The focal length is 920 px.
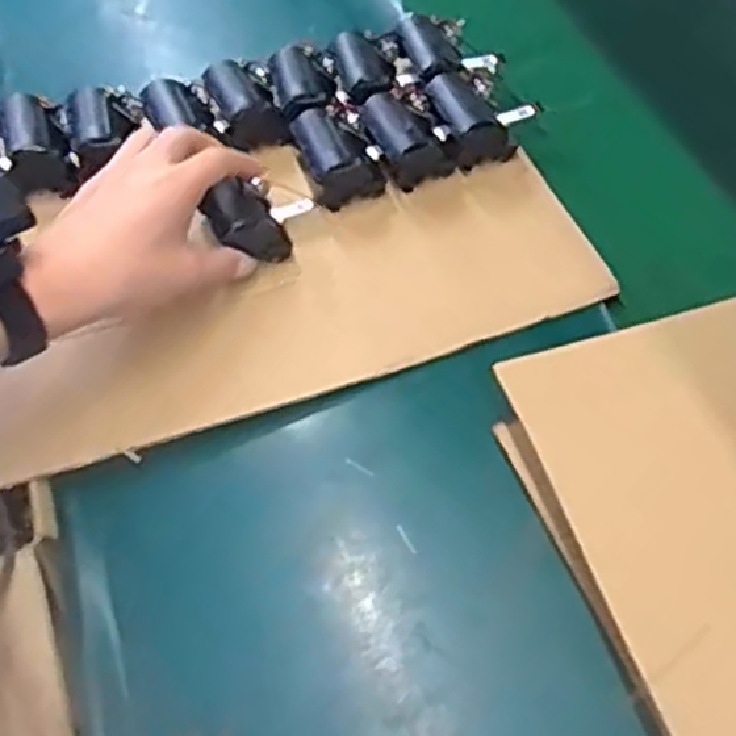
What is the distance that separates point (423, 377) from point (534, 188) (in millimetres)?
172

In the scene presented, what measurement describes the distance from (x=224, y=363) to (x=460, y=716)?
252mm

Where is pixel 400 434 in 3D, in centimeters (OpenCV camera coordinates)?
(1.9, 3.9, 54.3)

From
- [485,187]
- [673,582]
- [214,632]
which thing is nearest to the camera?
[673,582]

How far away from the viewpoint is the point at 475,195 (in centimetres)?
64.8

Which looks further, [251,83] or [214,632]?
[251,83]

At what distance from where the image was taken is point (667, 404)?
47.2 centimetres

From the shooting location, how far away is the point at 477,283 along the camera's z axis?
0.60 meters

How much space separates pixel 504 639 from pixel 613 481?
0.10 meters

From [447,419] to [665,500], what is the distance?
139 millimetres

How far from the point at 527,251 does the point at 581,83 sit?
211mm

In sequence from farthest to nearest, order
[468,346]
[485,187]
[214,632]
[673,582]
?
1. [485,187]
2. [468,346]
3. [214,632]
4. [673,582]

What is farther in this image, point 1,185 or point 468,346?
point 468,346

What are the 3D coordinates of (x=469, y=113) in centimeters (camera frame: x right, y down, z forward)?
(7.2, -18.0, 64.2)

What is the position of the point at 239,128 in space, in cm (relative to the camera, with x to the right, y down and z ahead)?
(-9.5, -17.8, 68.1)

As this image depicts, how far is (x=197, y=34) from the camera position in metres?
0.81

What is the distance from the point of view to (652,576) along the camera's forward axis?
17.49 inches

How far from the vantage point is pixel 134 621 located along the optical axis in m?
0.49

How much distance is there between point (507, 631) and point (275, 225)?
301mm

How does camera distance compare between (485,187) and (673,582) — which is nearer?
(673,582)

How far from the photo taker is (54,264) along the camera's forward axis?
19.85 inches

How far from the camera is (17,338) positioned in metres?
0.50

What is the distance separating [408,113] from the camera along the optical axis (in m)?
0.65
